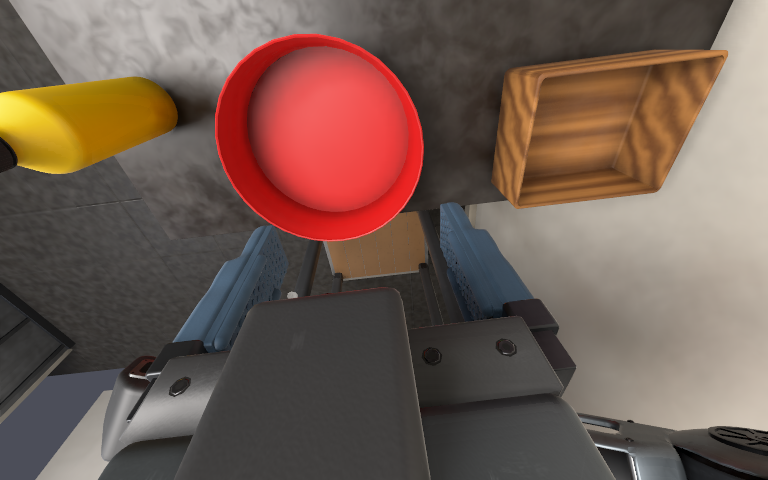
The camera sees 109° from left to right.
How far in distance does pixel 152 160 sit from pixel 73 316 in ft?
7.987

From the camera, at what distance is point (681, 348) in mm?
491

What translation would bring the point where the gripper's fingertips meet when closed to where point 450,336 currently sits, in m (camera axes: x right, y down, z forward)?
(0.030, 0.027, -0.088)

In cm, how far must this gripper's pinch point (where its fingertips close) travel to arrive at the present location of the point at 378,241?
137.2

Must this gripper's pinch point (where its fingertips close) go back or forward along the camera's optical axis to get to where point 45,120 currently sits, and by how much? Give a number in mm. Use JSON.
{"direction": "forward", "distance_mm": 92}

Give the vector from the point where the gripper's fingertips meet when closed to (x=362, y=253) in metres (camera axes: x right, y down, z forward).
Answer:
(-0.109, 0.080, 1.414)

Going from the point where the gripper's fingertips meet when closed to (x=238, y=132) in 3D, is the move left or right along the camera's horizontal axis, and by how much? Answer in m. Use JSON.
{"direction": "left", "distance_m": 0.198}

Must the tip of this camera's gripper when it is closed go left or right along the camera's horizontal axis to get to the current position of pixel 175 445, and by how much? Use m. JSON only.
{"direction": "left", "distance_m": 0.029}

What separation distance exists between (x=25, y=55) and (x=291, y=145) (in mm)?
1552

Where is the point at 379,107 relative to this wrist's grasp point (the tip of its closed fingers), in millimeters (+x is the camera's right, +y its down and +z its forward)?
(6, -198, 261)

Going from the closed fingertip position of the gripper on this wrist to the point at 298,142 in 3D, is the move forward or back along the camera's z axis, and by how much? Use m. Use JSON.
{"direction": "forward", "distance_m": 0.284}

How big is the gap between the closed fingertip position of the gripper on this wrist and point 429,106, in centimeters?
34.5

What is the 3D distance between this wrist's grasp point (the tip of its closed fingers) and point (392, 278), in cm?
174.9

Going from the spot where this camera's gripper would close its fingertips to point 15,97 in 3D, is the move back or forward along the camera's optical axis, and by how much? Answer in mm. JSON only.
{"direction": "forward", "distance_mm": 85}

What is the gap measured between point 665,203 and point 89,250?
8.283 feet

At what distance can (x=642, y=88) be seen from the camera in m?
0.417

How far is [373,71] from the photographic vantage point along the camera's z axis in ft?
1.284

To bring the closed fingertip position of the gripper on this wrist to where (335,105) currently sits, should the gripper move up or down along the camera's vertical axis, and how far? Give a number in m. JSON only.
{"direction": "up", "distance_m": 0.199}

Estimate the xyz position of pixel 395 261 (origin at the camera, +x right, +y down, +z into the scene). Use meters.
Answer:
(0.067, 0.126, 1.618)

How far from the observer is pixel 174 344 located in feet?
0.287
